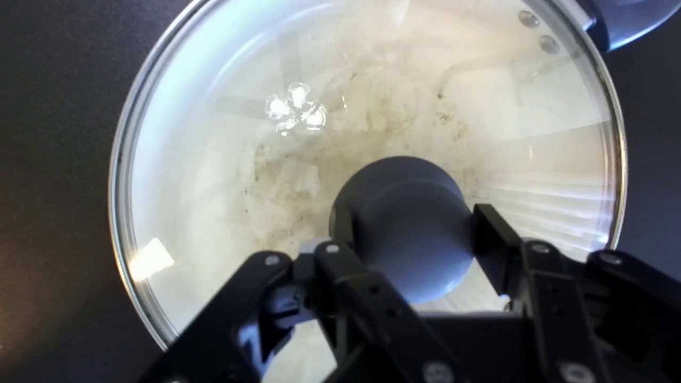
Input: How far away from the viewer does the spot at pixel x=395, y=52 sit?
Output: The estimated depth of the spot at pixel x=395, y=52 from the camera is 0.255 m.
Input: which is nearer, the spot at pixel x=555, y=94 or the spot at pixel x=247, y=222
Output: From the camera's viewpoint, the closer of the spot at pixel x=555, y=94 and the spot at pixel x=247, y=222 is the spot at pixel x=555, y=94.
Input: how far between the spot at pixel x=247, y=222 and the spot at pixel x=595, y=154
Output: The straight-line distance between the spot at pixel x=247, y=222 and the spot at pixel x=595, y=154 is 0.217 m.
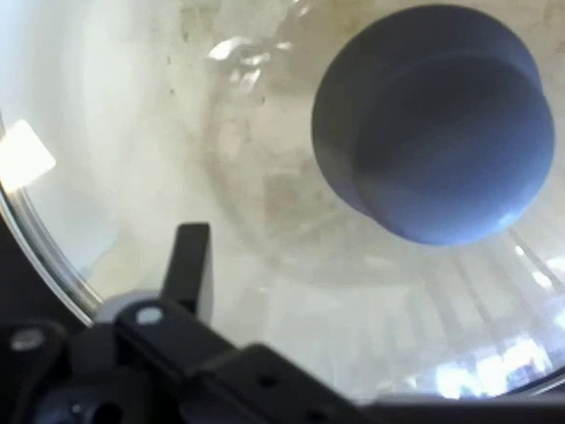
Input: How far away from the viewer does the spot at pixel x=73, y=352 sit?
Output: The estimated depth of the spot at pixel x=73, y=352 from the camera is 0.114 m.
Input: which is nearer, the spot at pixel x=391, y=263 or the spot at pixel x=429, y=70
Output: From the camera's viewpoint, the closer of the spot at pixel x=391, y=263 and the spot at pixel x=429, y=70 is the spot at pixel x=429, y=70.
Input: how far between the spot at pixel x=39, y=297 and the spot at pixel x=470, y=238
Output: The straight-line distance between the spot at pixel x=39, y=297 and the spot at pixel x=470, y=238 is 0.218 m.
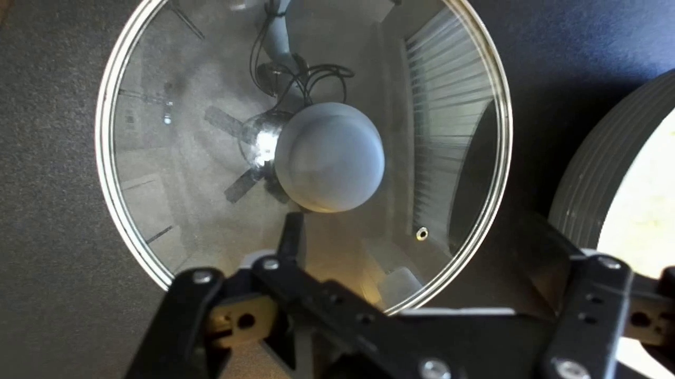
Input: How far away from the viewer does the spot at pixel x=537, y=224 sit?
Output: The estimated depth of the spot at pixel x=537, y=224 from the camera is 0.145 m.
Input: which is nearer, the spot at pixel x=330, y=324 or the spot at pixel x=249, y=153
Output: From the camera's viewpoint, the closer of the spot at pixel x=330, y=324 and the spot at pixel x=249, y=153 is the spot at pixel x=330, y=324.
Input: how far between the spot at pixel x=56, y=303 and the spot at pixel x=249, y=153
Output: The straight-line distance between the spot at pixel x=56, y=303 and the spot at pixel x=249, y=153 is 0.154 m.
